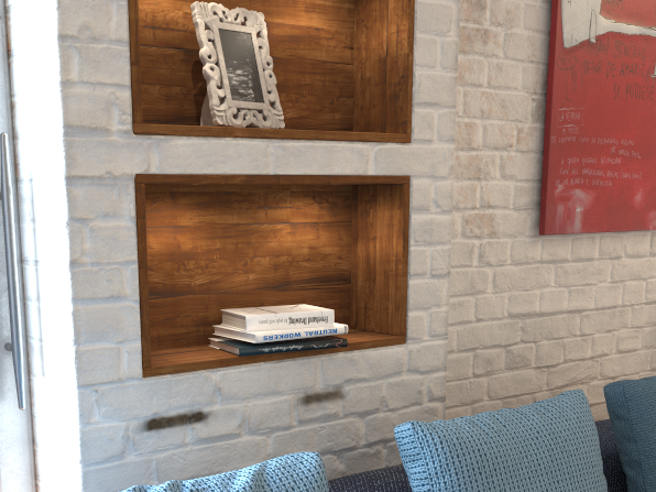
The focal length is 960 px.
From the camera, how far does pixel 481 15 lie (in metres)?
2.56

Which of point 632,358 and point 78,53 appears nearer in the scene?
point 78,53

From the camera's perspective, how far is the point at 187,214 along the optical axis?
2.03 m

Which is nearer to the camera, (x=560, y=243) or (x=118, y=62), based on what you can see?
(x=118, y=62)

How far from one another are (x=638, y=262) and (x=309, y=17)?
142cm

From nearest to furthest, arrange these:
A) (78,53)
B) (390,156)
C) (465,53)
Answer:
(78,53) → (390,156) → (465,53)

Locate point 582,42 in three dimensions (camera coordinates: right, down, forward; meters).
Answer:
(0.67, -0.53, 2.77)

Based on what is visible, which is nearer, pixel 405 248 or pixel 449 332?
pixel 405 248

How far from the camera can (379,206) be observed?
2.24 metres

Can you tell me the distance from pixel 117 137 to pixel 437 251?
84 centimetres

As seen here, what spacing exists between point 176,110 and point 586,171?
1.31m

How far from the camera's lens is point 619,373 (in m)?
3.05

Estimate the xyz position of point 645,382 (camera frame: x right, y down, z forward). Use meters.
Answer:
(0.72, 0.31, 2.23)

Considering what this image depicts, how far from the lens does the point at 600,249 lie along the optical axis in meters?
2.94

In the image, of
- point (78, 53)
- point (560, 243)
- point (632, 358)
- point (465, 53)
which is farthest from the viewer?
point (632, 358)

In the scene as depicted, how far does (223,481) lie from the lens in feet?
5.05

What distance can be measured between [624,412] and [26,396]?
1.31 meters

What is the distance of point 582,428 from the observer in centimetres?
200

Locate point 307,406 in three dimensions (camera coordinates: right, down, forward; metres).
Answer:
(-0.04, 0.34, 2.03)

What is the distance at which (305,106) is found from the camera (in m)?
2.21

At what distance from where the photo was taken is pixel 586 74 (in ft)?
9.14

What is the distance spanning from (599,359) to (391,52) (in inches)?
50.5

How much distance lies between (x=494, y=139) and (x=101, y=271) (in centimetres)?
127
